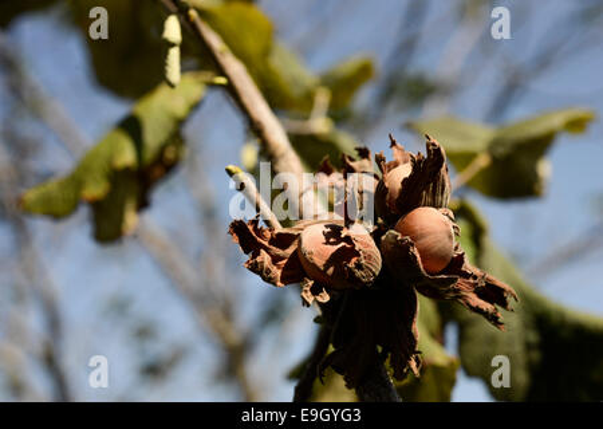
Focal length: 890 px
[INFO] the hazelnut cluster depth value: 0.19 meters
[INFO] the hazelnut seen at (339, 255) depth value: 0.19 meters
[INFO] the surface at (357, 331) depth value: 0.19 meters
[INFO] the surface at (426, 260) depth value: 0.19 meters
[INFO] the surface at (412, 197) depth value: 0.20 meters
